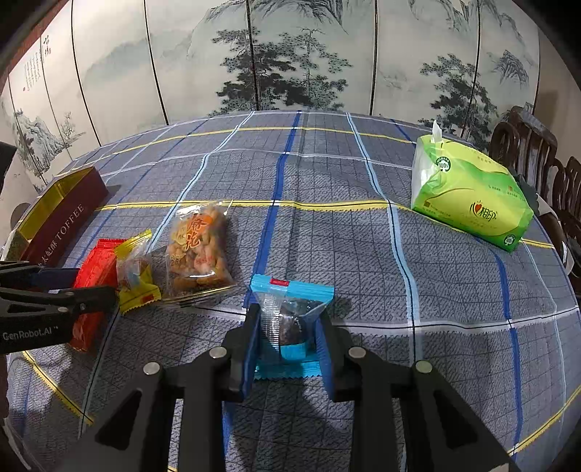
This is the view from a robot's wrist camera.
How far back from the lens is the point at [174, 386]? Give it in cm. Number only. 6.1
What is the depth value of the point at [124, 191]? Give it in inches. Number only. 9.7
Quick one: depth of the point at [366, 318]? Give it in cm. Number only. 12.1
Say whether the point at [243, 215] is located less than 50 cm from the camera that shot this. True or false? True.
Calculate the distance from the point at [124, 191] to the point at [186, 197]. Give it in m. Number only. 0.131
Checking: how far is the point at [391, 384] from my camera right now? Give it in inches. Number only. 2.4
